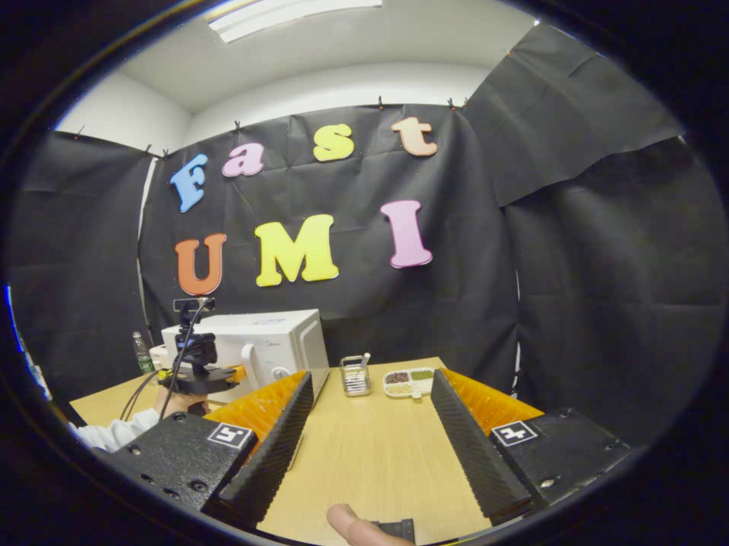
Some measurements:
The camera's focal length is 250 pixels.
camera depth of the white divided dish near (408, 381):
58.3cm
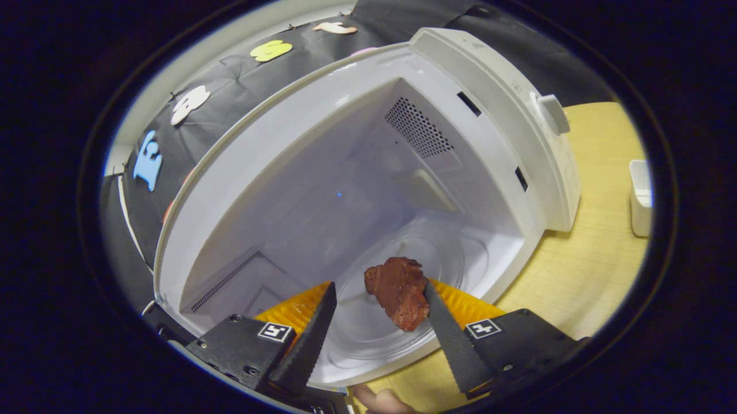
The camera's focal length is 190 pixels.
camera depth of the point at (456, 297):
10.5cm
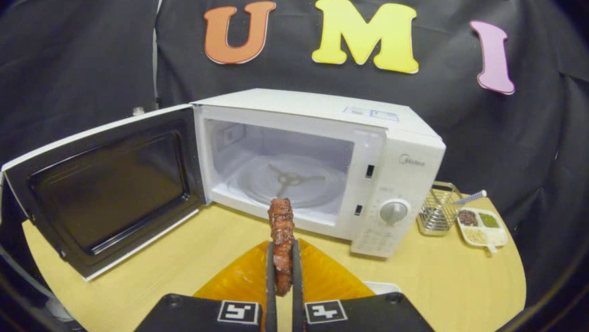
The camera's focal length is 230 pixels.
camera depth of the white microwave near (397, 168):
25.1cm
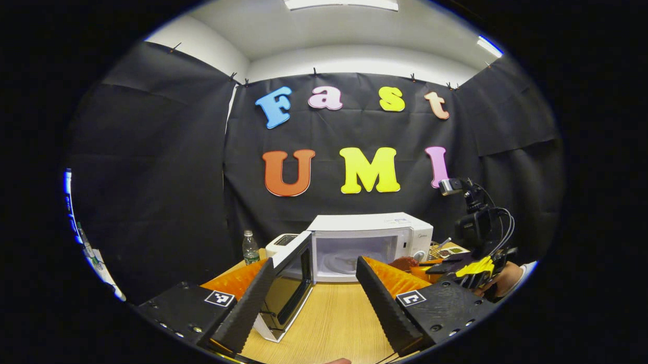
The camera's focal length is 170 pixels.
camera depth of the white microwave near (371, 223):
53.0cm
